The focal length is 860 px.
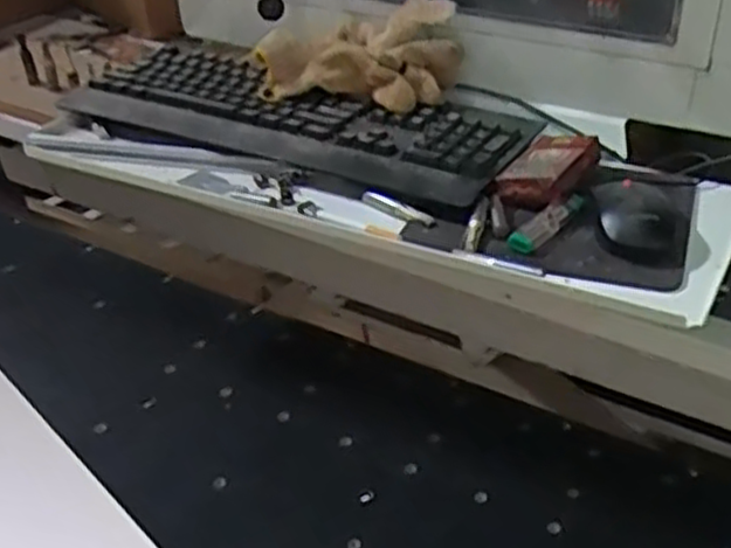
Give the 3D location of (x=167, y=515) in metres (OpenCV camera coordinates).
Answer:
(-0.174, 0.215, 0.768)

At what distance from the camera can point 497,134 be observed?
0.76 meters

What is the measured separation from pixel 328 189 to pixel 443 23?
19.0cm

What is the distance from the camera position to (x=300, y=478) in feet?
2.57

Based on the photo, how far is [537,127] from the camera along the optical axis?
0.78 meters

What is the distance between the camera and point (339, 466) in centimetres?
79.7

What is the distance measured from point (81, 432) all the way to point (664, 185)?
60.0cm

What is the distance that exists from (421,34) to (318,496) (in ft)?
1.43

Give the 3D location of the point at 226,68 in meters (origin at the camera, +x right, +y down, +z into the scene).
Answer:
(-0.141, -0.210, 0.921)

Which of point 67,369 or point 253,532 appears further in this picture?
point 67,369

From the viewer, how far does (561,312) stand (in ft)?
2.54

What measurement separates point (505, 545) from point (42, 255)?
744 mm

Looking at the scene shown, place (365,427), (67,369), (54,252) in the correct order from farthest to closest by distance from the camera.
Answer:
1. (54,252)
2. (67,369)
3. (365,427)

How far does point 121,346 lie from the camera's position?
3.236ft

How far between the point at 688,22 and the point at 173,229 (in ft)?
3.25

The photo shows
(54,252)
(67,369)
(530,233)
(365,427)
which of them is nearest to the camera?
(530,233)

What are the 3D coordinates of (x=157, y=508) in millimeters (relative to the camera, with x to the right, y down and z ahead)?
(-185, 210, 776)

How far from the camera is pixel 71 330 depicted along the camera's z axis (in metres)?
1.03

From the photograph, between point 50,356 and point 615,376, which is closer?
point 50,356

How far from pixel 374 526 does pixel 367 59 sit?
0.43 m

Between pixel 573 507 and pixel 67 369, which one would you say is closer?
pixel 573 507

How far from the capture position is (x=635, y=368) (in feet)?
3.75

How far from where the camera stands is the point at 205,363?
942mm
